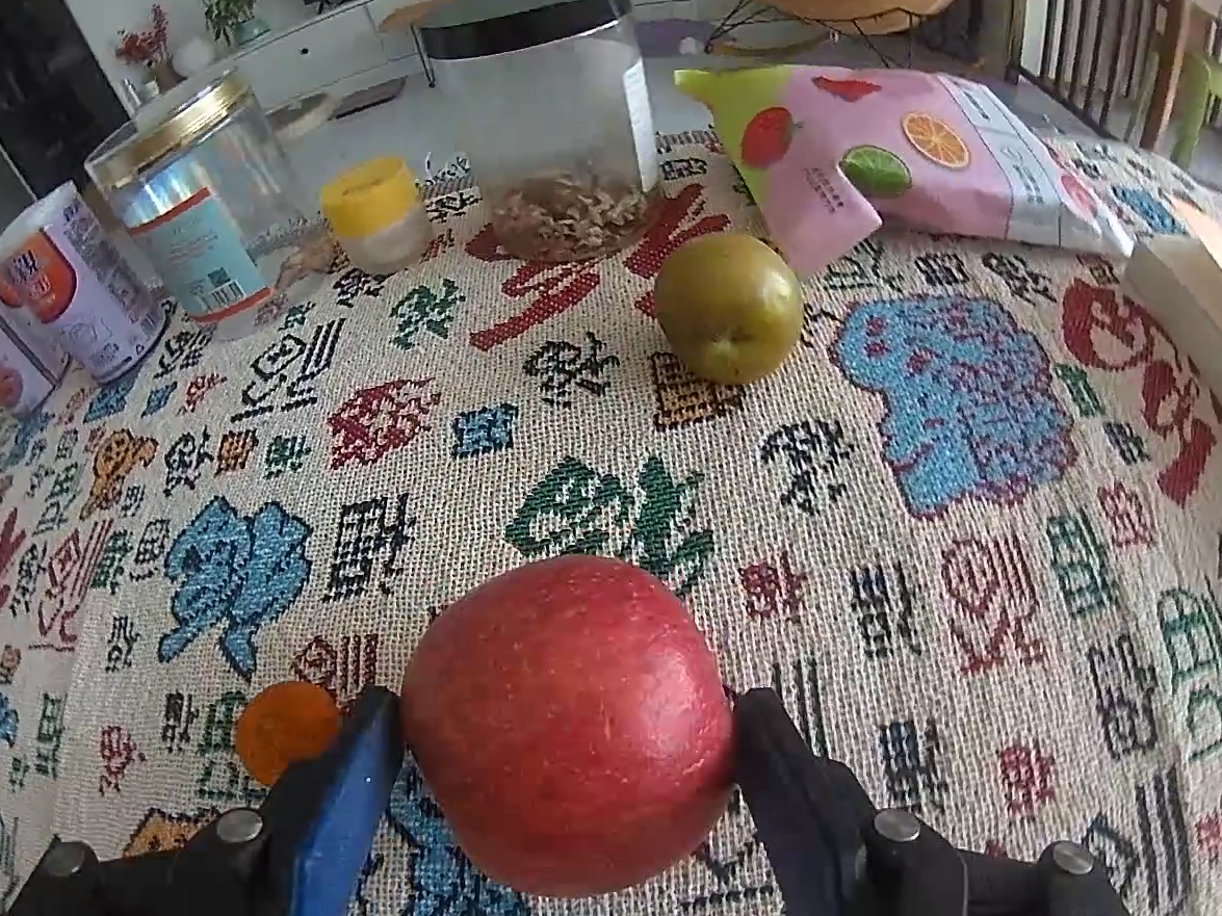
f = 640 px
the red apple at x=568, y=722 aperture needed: 5.1 cm
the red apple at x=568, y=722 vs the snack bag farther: the snack bag
